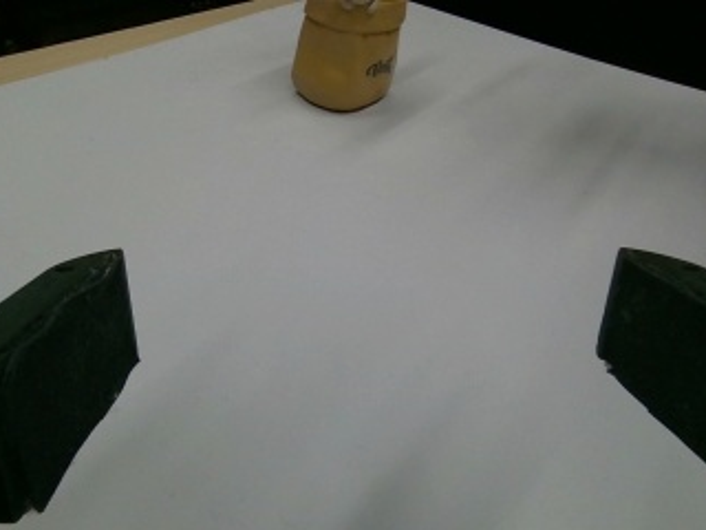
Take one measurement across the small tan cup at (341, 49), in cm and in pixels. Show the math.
True span: about 7.3 cm
Endpoints: (298, 41), (393, 60)
Apparent span = sqrt((393 - 298)^2 + (60 - 41)^2) = 97 px
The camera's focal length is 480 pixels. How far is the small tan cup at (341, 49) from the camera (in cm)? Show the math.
Distance = focal length * true span / apparent span = 480 * 7.3 / 97 = 36.1 cm
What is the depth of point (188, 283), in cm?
22.4
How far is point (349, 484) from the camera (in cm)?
16.7
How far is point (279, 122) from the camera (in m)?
0.348
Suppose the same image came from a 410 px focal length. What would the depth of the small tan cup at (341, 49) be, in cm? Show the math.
Distance = focal length * true span / apparent span = 410 * 7.3 / 97 = 30.9 cm
